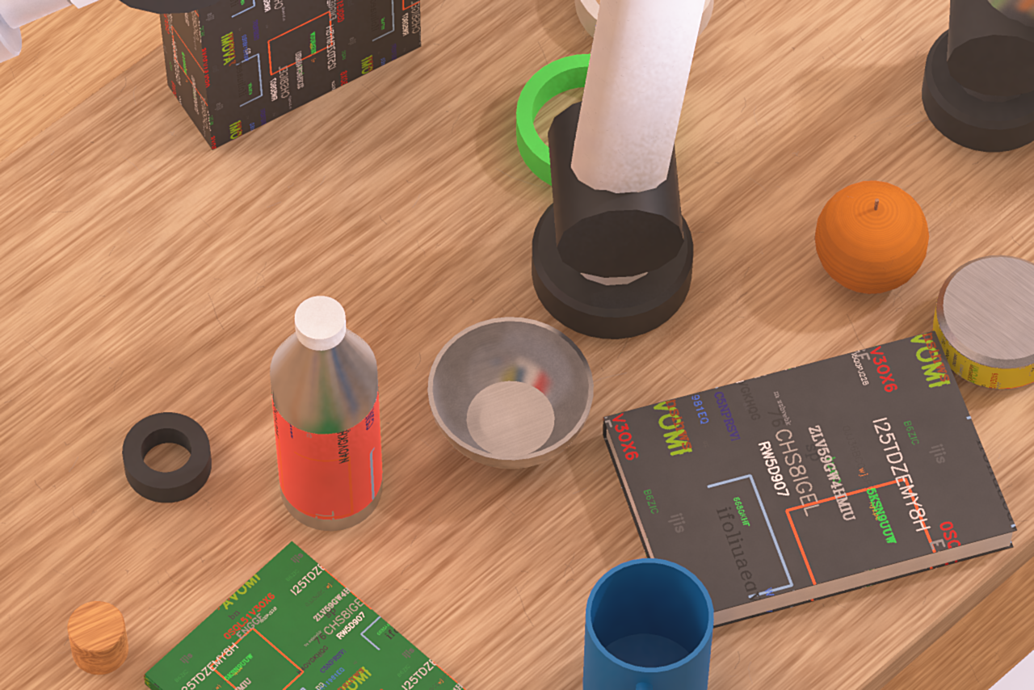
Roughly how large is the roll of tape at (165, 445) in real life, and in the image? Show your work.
True size ~ 5.9 cm
Opposite edges: (160, 413), (174, 502)
Size in the image = sqrt((174 - 160)**2 + (502 - 413)**2) = 90 px
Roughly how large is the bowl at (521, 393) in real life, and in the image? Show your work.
True size ~ 10.4 cm
Opposite edges: (428, 388), (592, 397)
Size in the image = sqrt((592 - 428)**2 + (397 - 388)**2) = 164 px
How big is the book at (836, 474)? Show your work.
True size ~ 22.6 cm
Opposite edges: (637, 528), (978, 436)
Size in the image = sqrt((978 - 637)**2 + (528 - 436)**2) = 353 px
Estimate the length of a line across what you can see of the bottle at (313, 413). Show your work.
True size ~ 6.4 cm
Opposite edges: (274, 417), (379, 409)
Size in the image = sqrt((379 - 274)**2 + (417 - 409)**2) = 105 px
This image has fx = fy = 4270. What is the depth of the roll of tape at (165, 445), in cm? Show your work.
Distance = focal length * true size / size in the image = 4270 * 5.9 / 90 = 279.9 cm
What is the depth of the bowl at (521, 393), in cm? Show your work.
Distance = focal length * true size / size in the image = 4270 * 10.4 / 164 = 270.8 cm
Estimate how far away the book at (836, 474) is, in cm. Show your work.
Distance = focal length * true size / size in the image = 4270 * 22.6 / 353 = 273.4 cm
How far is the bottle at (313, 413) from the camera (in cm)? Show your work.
Distance = focal length * true size / size in the image = 4270 * 6.4 / 105 = 260.3 cm
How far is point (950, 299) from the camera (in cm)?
273.7
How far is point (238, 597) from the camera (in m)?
2.65
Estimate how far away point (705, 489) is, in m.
2.68
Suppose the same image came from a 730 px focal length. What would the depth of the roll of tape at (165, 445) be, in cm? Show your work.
Distance = focal length * true size / size in the image = 730 * 5.9 / 90 = 47.9 cm
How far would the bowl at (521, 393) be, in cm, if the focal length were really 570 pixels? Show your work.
Distance = focal length * true size / size in the image = 570 * 10.4 / 164 = 36.1 cm
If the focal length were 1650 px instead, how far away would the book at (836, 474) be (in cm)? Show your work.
Distance = focal length * true size / size in the image = 1650 * 22.6 / 353 = 105.6 cm
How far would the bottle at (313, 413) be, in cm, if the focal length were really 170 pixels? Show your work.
Distance = focal length * true size / size in the image = 170 * 6.4 / 105 = 10.4 cm
